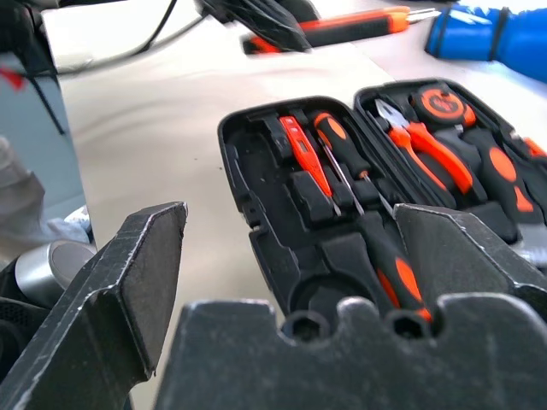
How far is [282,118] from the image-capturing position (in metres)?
0.333

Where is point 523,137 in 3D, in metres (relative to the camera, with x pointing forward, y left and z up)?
(0.352, -0.270, 0.070)

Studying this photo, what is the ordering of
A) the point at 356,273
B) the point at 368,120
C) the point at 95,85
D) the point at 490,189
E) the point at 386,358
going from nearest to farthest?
the point at 386,358 < the point at 356,273 < the point at 490,189 < the point at 368,120 < the point at 95,85

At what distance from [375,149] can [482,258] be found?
0.260 m

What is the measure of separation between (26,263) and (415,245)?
39.9cm

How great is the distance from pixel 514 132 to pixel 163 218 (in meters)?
0.375

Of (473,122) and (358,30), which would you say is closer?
(358,30)

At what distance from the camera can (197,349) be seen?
0.150ft

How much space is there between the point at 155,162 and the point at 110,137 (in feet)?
0.210

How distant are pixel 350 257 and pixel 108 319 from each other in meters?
0.207

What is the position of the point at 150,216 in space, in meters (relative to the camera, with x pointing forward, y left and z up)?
(0.076, 0.027, -0.003)

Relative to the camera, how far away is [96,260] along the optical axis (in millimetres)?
63

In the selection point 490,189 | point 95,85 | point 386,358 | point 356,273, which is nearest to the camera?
point 386,358

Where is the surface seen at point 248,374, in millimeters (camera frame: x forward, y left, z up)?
(42, 3, -22)

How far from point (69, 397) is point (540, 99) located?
1.705 feet

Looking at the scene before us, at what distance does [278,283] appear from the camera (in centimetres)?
23.0

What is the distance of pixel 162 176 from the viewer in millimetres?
310

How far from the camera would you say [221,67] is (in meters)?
0.421

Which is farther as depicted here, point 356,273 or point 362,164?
point 362,164

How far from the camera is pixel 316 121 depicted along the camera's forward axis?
33.8 cm

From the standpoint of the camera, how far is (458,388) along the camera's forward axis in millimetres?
41

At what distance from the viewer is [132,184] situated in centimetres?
30.4

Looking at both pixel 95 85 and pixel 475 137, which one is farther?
pixel 95 85
